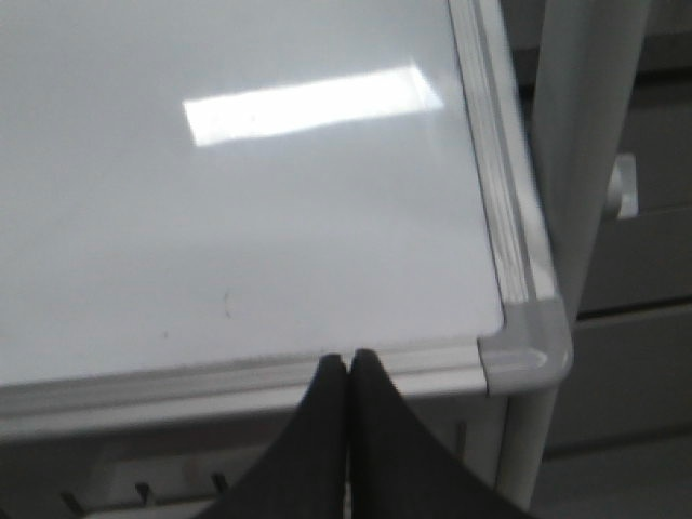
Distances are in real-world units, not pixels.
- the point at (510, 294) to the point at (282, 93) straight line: 4.6 inches
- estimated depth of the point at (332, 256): 7.7 inches
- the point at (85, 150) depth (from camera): 8.0 inches
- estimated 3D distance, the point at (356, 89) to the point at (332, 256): 2.7 inches
